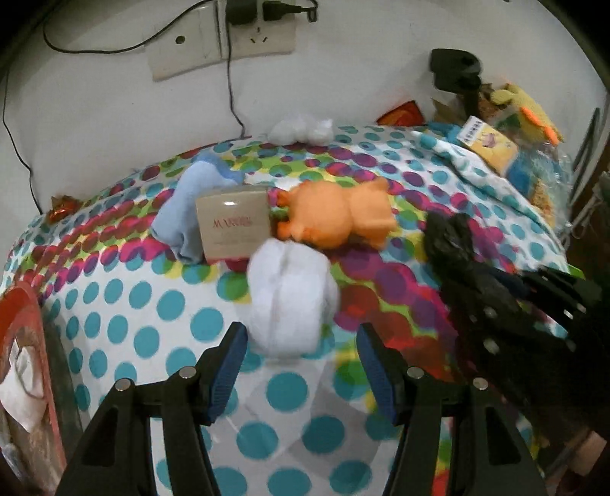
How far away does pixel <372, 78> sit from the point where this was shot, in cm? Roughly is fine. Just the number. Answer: 24
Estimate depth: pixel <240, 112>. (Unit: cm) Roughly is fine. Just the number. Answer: 25
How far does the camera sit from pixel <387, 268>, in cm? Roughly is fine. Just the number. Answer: 17
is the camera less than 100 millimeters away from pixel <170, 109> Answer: No
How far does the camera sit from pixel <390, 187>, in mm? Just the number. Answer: 216
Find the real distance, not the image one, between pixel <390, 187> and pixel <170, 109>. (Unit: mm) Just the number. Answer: 274
